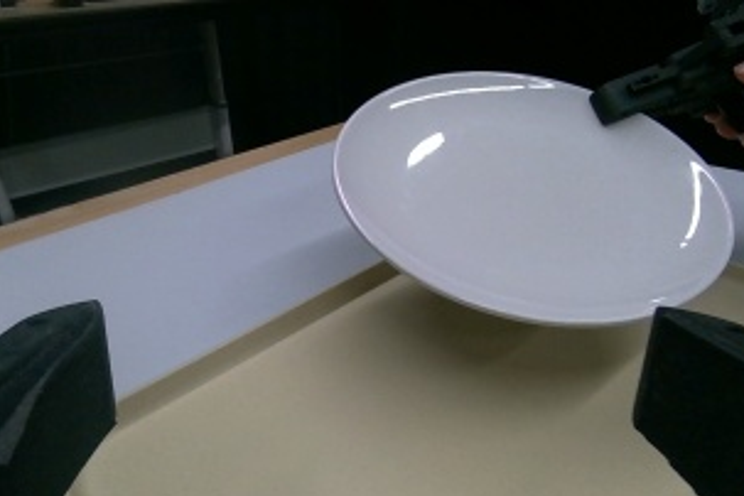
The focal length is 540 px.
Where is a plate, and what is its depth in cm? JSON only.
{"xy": [536, 195], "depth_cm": 30.5}
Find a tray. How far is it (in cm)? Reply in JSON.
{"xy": [438, 480], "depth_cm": 22.6}
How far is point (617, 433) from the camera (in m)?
0.244
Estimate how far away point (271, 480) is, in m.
0.229
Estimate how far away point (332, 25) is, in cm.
142.2
